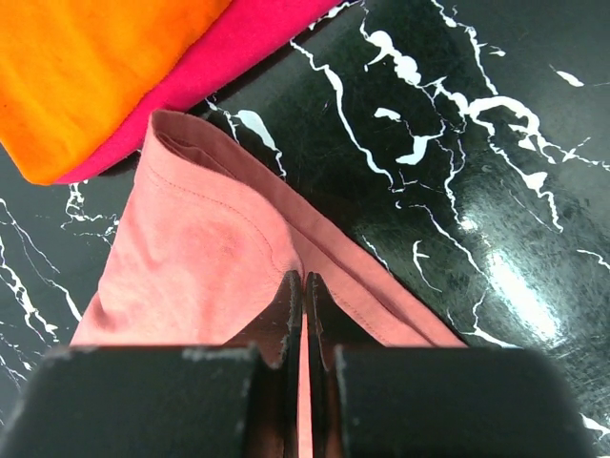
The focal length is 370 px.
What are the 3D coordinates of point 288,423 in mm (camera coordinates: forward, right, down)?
(61, -3, 31)

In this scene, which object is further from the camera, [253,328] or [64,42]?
[64,42]

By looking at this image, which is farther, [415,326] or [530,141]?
[415,326]

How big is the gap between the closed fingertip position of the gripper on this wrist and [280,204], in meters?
0.05

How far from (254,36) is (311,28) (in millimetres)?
26

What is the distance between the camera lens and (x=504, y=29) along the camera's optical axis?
143 millimetres

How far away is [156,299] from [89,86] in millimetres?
114

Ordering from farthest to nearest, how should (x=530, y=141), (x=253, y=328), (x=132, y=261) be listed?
(x=132, y=261) → (x=530, y=141) → (x=253, y=328)

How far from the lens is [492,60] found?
0.481 feet

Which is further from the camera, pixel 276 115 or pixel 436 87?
pixel 276 115

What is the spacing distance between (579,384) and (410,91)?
15.4 centimetres

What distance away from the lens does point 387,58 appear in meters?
0.16

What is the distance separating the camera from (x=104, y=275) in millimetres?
225

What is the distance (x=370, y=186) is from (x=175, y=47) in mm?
103

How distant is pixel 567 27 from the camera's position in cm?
13.7

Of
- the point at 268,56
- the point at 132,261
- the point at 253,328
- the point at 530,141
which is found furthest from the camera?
the point at 132,261

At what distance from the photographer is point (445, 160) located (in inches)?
6.39

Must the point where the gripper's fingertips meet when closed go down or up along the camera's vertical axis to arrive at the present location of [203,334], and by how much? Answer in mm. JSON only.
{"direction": "down", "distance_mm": 37}

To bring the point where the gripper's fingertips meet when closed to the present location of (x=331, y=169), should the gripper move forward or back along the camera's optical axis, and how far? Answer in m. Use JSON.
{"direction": "forward", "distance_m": 0.030}

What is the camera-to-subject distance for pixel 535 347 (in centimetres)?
17.2

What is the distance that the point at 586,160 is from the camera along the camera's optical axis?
0.15 metres

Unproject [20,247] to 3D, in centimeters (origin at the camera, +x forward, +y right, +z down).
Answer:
(26.8, -21.0, 1.1)

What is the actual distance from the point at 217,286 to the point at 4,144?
130 millimetres

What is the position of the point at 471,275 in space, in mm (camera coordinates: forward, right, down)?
(172, 75, 20)

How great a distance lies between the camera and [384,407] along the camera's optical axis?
0.03 meters

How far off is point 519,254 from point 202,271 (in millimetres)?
151

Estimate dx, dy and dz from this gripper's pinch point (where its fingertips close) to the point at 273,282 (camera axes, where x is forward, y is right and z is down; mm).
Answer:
(25, -15, 4)
